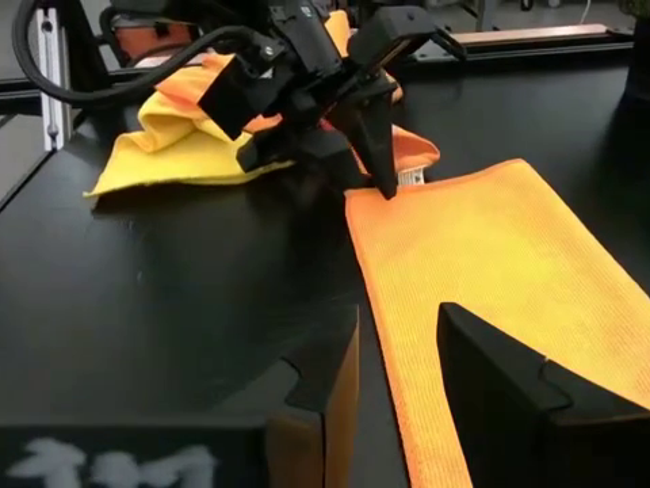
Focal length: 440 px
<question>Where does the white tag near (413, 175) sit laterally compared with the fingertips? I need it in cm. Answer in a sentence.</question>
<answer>That's 3.5 cm right.</answer>
